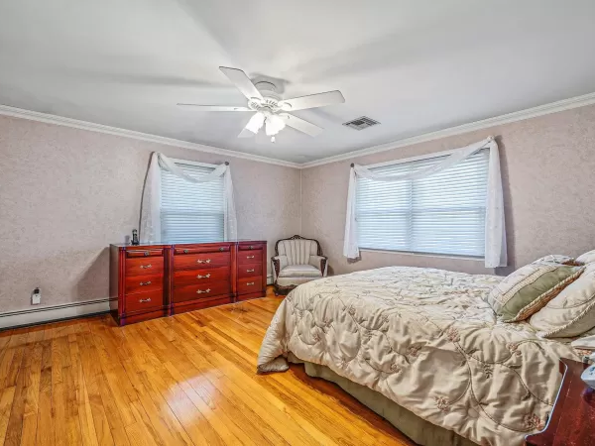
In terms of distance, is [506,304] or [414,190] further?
[414,190]

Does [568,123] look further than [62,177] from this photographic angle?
No

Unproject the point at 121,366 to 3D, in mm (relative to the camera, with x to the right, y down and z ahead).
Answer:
(-1421, 1164, 2399)

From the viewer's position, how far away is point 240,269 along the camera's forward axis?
4295mm

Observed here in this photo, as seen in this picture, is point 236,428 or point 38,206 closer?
point 236,428

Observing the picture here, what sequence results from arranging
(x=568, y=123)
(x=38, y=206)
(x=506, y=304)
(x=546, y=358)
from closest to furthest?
(x=546, y=358), (x=506, y=304), (x=568, y=123), (x=38, y=206)

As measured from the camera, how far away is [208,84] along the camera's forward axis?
2479 millimetres

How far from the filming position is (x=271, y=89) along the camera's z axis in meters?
2.43

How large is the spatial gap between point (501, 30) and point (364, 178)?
2900 mm

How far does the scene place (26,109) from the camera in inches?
127

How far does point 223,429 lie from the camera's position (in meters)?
1.66

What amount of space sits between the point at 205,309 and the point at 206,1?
339 centimetres

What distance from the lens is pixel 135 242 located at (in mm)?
3742

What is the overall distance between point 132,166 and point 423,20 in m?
3.73

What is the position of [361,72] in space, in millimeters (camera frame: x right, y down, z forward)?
(514, -1191, 2261)

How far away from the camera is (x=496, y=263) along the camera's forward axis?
10.0 ft

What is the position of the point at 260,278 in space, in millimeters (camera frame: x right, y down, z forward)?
(-564, 870, 4490)

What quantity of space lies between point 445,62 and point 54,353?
13.3 feet

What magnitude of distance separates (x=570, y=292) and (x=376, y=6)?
1782mm

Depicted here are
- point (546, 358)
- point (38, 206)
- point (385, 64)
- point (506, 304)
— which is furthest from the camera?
point (38, 206)

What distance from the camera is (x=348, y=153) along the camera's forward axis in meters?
4.72

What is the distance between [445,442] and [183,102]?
10.9 feet

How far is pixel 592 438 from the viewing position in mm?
551
